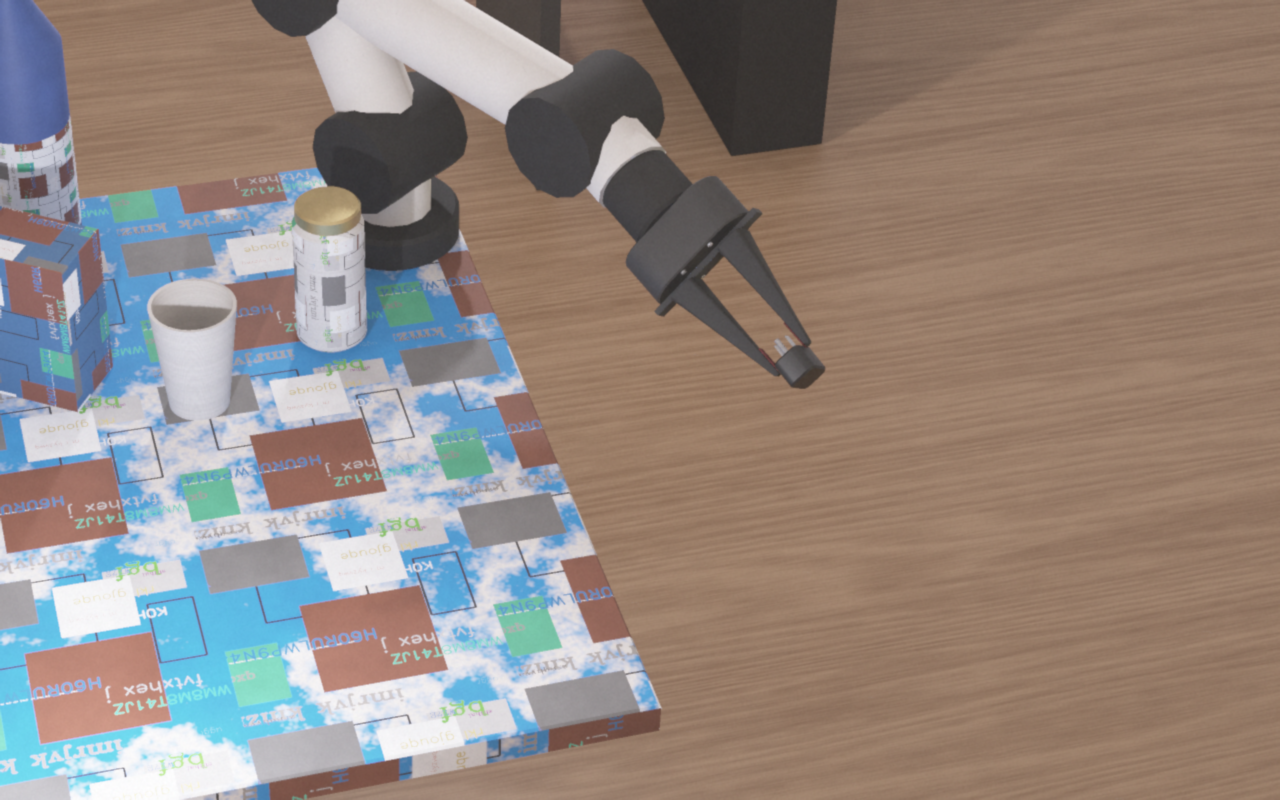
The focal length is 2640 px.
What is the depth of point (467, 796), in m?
3.24
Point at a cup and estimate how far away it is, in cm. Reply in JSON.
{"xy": [195, 345], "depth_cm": 224.4}
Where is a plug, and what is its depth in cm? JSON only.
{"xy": [798, 365], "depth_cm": 224.9}
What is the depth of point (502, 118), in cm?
236.4
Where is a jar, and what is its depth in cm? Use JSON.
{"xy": [329, 269], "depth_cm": 232.3}
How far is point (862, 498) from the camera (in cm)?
370.0
